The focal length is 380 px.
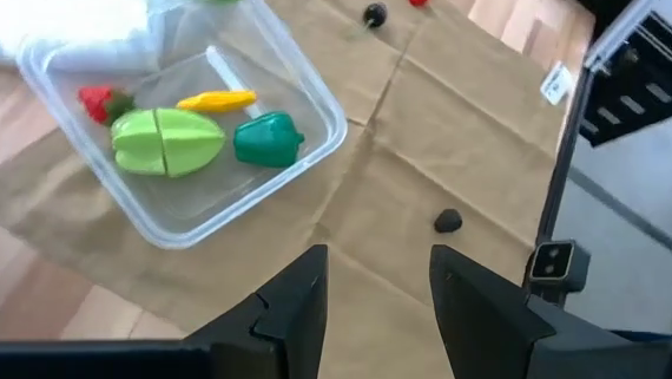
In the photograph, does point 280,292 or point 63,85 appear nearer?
point 280,292

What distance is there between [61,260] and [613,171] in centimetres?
203.6

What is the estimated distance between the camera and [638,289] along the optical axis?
154.2 centimetres

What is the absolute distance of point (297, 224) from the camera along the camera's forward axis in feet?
1.109

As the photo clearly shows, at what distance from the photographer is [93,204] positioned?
29.5 cm

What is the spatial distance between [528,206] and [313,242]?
0.842ft

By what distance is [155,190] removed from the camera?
1.018 feet

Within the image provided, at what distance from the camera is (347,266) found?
342 mm

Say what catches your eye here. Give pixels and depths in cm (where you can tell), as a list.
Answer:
- red strawberry (96, 100): 28.7 cm
- clear tupperware (314, 142)
- green pepper (267, 142): 31.3 cm

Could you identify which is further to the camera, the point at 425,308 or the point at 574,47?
the point at 574,47

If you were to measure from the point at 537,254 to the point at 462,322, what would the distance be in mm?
366

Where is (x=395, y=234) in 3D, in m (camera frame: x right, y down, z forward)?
(0.057, 0.043, 0.365)

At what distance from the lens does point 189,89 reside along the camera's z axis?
1.116 ft

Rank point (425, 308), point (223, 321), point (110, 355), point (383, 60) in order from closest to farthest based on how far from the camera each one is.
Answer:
point (110, 355) < point (223, 321) < point (425, 308) < point (383, 60)

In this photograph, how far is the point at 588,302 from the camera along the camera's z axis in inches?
56.77

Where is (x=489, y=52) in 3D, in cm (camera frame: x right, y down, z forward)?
(19.3, -17.1, 47.3)

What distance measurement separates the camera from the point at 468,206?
40.0cm

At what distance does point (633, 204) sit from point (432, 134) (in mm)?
1785
